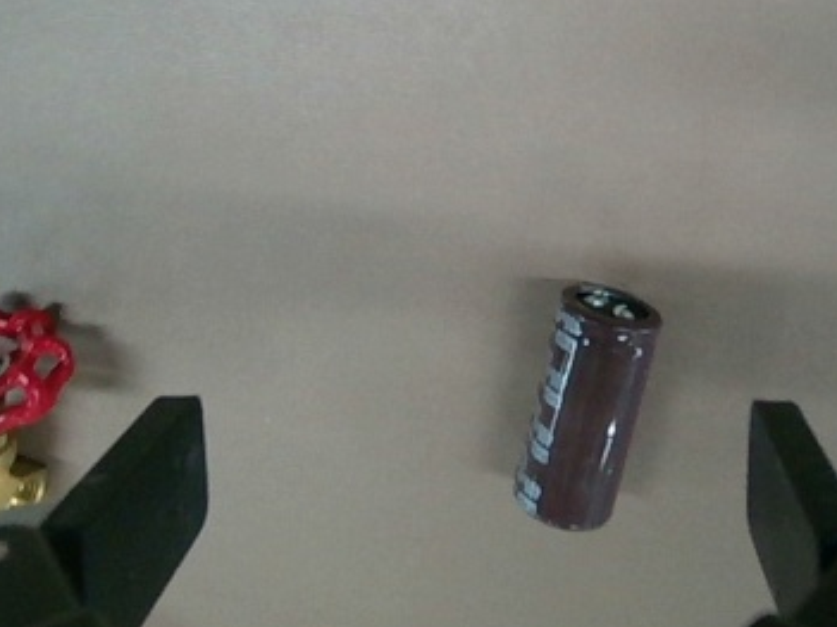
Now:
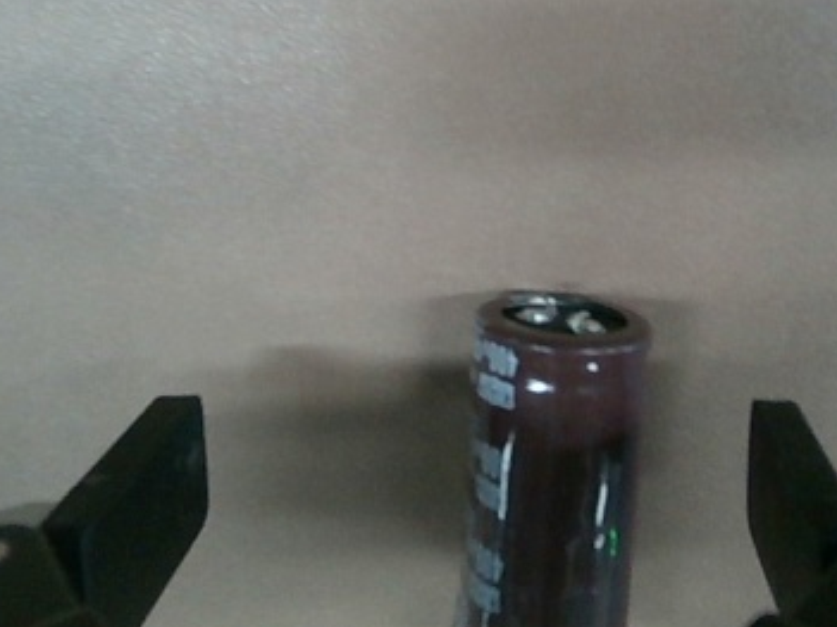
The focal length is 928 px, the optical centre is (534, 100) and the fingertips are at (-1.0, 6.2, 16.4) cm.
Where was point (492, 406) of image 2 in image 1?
[560, 348]
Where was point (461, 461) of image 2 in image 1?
[535, 376]
